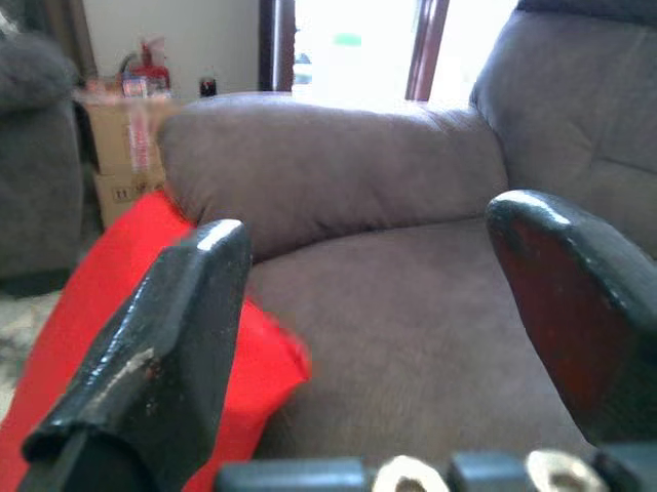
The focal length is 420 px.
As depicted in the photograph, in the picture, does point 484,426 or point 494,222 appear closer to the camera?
point 494,222

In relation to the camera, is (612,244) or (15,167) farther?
(15,167)

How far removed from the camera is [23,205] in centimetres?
91.1

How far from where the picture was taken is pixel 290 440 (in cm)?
33.1

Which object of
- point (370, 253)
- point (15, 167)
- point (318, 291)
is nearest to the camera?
point (318, 291)

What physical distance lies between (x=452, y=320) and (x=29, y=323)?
0.98 meters

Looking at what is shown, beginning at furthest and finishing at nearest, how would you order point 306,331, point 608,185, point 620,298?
point 608,185 > point 306,331 > point 620,298

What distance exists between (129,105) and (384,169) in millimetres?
840

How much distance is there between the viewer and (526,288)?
88 mm

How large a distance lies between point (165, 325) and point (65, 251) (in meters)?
1.12

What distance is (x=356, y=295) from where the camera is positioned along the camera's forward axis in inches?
17.17

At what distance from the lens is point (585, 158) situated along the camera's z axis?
0.62 metres

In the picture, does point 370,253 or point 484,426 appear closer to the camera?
point 484,426

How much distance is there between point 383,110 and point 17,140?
76.6 centimetres

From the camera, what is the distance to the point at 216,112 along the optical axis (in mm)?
545

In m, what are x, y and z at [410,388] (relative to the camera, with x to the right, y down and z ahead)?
(0.067, 0.118, 0.330)

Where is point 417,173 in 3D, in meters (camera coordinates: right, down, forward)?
(0.137, -0.104, 0.619)

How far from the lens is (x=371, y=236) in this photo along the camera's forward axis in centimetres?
55.4

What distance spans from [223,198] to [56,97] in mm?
639

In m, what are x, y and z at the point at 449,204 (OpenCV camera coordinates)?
(0.192, -0.060, 0.642)

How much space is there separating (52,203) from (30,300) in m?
0.27

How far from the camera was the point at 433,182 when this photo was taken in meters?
0.63

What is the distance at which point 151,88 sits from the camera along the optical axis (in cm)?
116.5
